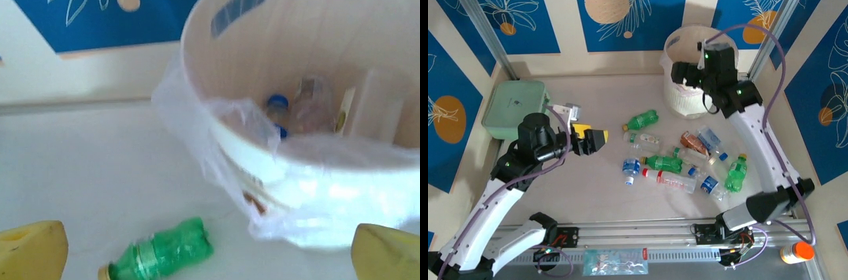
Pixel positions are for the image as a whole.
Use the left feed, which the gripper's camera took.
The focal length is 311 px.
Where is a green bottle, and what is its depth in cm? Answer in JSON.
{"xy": [161, 254], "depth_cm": 40.7}
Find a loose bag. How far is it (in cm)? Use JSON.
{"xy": [192, 127], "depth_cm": 24.9}
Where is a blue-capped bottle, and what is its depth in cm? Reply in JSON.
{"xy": [277, 105], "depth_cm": 45.3}
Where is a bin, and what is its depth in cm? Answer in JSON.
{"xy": [216, 48], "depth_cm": 32.9}
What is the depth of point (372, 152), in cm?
17.5
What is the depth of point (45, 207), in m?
0.551
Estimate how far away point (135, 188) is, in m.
0.537
